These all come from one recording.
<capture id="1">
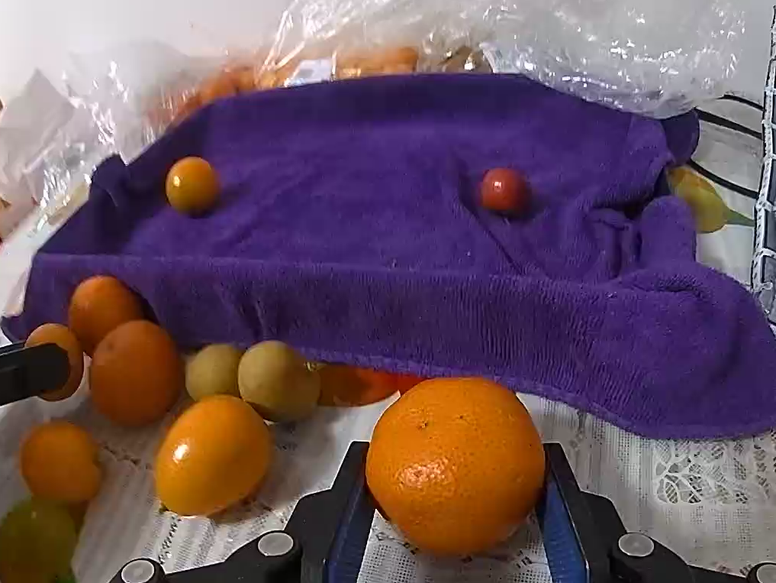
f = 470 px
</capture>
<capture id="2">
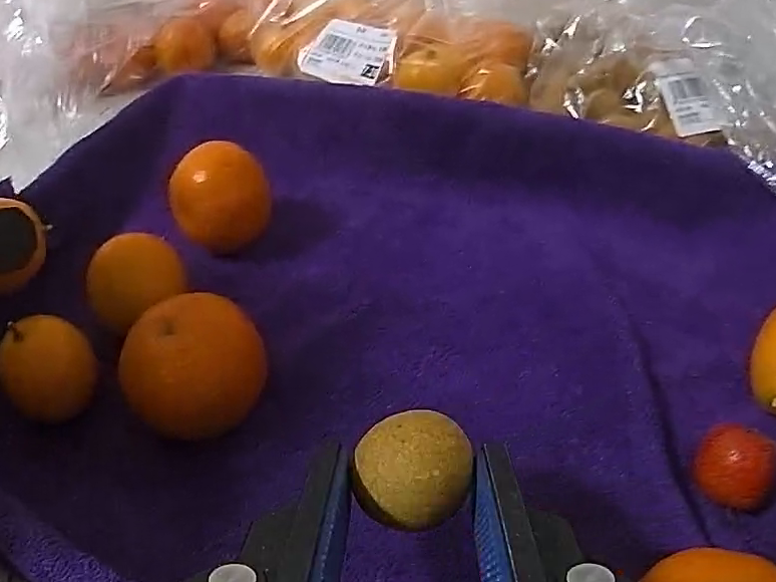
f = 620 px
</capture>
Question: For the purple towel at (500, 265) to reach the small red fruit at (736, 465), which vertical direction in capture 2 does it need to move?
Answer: down

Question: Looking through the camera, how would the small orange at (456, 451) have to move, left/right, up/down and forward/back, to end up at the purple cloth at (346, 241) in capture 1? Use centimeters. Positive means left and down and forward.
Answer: +5.1, -6.7, +11.5

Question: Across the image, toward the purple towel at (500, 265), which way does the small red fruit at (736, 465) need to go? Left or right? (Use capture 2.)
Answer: left

